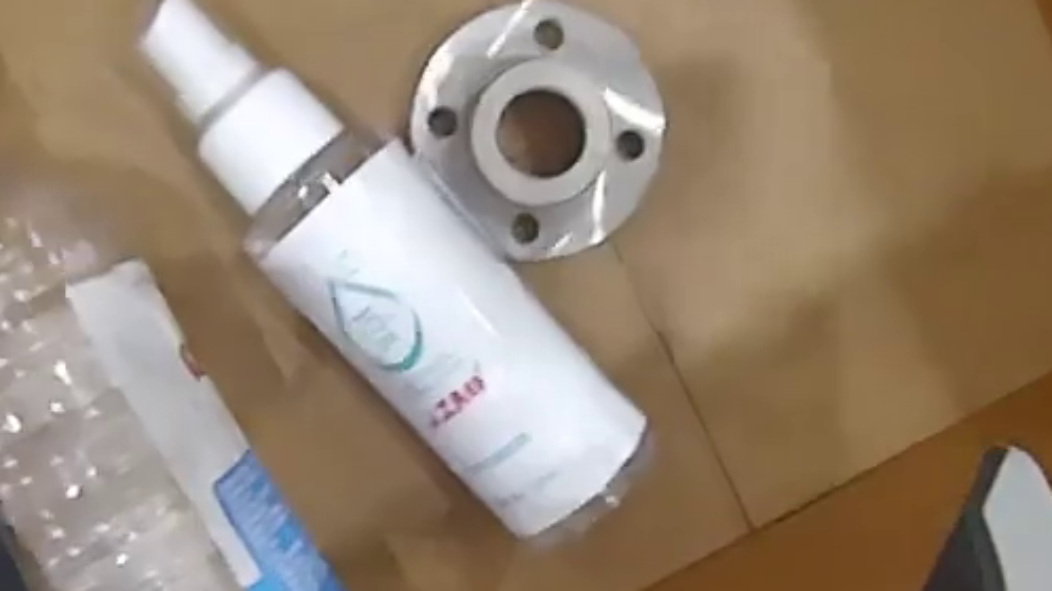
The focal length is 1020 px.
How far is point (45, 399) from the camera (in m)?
0.183
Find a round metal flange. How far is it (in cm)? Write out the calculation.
Location: (537, 117)
Edges: (460, 28), (627, 216)
Span in pixels = √((627 − 460)² + (216 − 28)²) = 251 px
Physical span ≈ 5.5 cm
Distance = focal length × physical span / span in pixels = 1020 × 5.5 / 251 = 22.4 cm
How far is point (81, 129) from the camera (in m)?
0.227
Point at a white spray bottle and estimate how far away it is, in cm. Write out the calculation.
Location: (360, 239)
Edges: (156, 9), (603, 511)
Span in pixels = √((603 − 156)² + (511 − 9)²) = 672 px
Physical span ≈ 13.7 cm
Distance = focal length × physical span / span in pixels = 1020 × 13.7 / 672 = 20.8 cm
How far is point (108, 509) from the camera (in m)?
0.187
